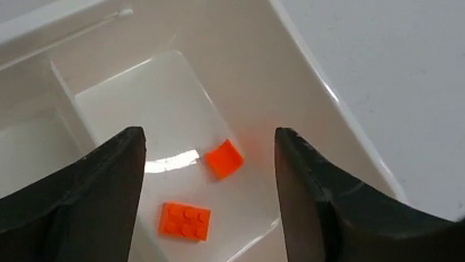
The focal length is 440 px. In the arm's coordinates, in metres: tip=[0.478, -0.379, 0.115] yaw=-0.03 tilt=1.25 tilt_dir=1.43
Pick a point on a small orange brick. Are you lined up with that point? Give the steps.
Small orange brick: pixel (181, 220)
Spot straight below the gripper: (164, 178)
Offset right in the image ≈ 0.009 m
Offset up in the image ≈ -0.023 m
Image right, in the arm's axes = (cos(yaw), sin(yaw)) = (cos(-0.03), sin(-0.03)) = (1.000, -0.030)
Image up, in the arm's axes = (-sin(yaw), cos(yaw)) = (0.030, 1.000)
Move = offset right * image right + offset up * image up = 0.009 * (1.000, -0.030) + (-0.023) * (0.030, 1.000) = (0.008, -0.023) m
Goal = tip + move = (0.478, -0.379) + (0.008, -0.023) = (0.486, -0.402) m
Distance to move = sqrt(0.008^2 + (-0.023)^2) = 0.024 m
Lined up (within 0.02 m)? 0.024 >= 0.02, so no
